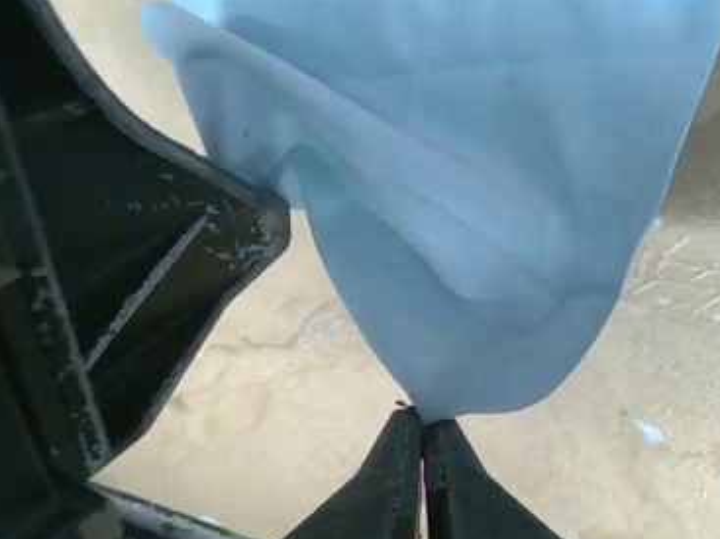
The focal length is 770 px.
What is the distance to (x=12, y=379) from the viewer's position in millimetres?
114

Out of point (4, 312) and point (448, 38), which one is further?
point (448, 38)

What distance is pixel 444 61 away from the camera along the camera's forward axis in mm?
179

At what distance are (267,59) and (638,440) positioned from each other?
13.6 centimetres

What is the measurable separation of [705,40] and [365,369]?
136 mm

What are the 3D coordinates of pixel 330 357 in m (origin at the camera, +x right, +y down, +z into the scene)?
(-0.009, 0.028, 0.245)

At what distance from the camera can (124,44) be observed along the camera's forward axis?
0.741 ft

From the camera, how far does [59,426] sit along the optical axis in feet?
0.408

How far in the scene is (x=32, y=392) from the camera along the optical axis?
4.63 inches

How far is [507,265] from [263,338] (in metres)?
0.107

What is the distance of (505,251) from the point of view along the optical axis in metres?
0.176

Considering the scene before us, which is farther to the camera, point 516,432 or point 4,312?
point 516,432

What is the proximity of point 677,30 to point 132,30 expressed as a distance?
0.471 ft

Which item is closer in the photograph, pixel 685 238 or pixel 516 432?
pixel 685 238

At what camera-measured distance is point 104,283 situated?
0.470 ft

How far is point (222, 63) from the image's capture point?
0.623 ft

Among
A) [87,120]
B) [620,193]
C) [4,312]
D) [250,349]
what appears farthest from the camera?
[250,349]

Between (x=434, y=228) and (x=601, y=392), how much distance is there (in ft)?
0.222

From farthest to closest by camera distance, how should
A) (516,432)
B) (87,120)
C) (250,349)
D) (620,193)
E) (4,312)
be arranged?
(250,349), (516,432), (620,193), (87,120), (4,312)

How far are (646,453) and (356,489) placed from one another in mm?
127

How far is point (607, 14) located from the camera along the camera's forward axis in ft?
0.514

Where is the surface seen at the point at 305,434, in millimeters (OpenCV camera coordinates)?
(-19, 58, 269)

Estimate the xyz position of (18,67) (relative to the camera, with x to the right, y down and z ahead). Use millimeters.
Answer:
(-46, -27, 112)
